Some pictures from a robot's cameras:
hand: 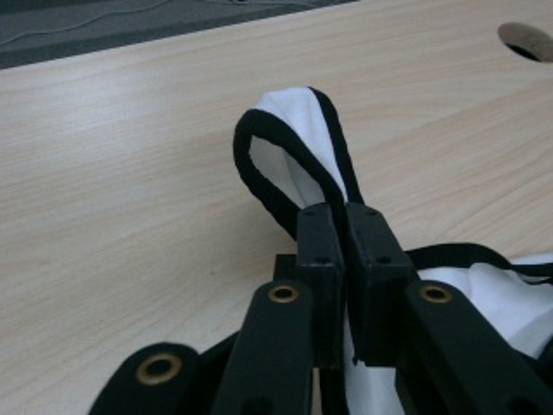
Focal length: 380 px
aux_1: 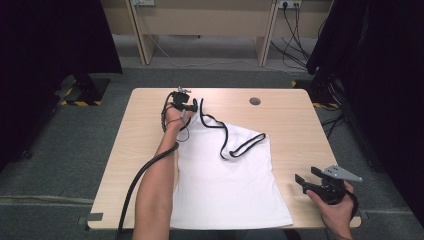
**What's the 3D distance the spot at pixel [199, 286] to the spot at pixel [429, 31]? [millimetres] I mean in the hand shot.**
237

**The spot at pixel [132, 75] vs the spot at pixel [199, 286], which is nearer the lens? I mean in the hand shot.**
spot at pixel [199, 286]

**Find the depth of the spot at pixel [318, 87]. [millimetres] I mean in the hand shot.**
214

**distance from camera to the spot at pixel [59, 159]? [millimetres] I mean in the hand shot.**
172

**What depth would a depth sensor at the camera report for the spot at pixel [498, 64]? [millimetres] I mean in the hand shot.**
245

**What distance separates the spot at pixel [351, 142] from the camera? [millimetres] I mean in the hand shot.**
193

